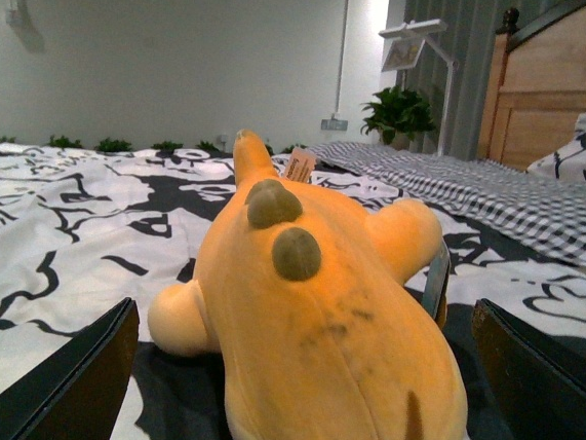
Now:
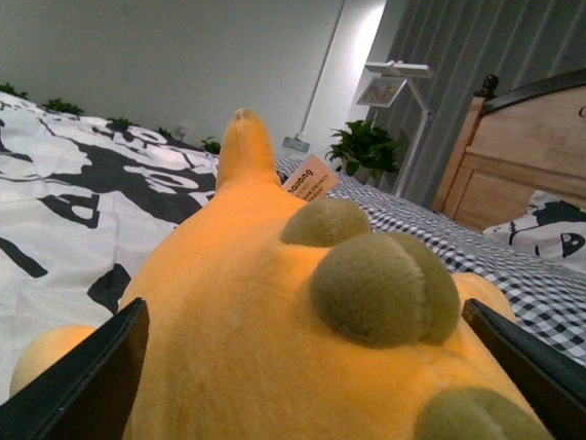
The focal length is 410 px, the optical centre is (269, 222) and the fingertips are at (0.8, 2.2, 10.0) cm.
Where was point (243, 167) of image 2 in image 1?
[248, 170]
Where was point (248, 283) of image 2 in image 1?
[237, 251]
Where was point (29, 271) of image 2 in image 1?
[137, 272]
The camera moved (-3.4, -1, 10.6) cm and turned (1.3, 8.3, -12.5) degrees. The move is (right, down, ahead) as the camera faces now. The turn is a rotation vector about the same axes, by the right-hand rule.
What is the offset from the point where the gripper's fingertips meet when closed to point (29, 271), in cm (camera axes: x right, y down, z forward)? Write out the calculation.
In image 1: (137, 272)
Lens distortion: small, but the parallax is too slight for a reliable depth
Estimated depth ≈ 25.7 cm
Right of the camera ≈ -15.2 cm
Down from the camera ≈ 3.1 cm
From the fingertips = (right, down, depth) − fingertips = (-15.2, 3.1, 25.7) − (0.8, 2.2, 10.0) = (-16.0, 0.9, 15.7) cm
If I closed now, would that point be between the fingertips? no
